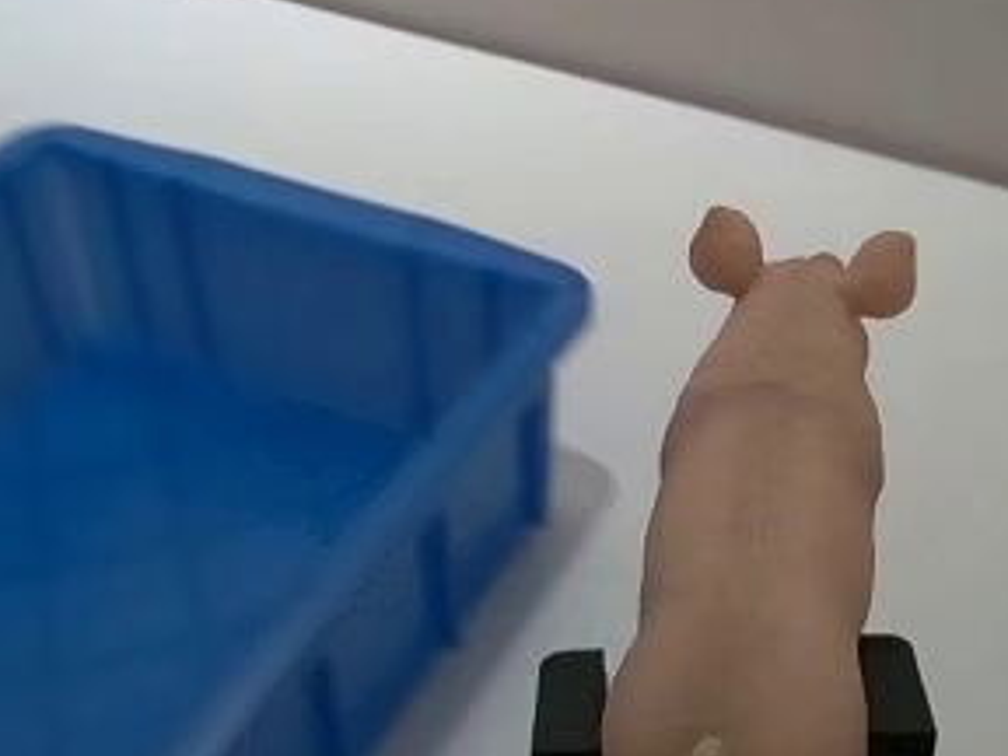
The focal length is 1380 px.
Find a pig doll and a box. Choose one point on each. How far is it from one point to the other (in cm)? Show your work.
Pig doll: at (771, 523), depth ≈ 16.8 cm
Box: at (33, 554), depth ≈ 35.3 cm
Offset across the image ≈ 18.1 cm
Depth offset = 35.3 - 16.8 = 18.5 cm
Total distance = √(offset across the image² + depth offset²) = √(18.1² + 18.5²) = 25.9 cm
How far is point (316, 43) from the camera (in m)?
0.594
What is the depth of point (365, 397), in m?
0.394
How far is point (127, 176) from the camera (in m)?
0.381
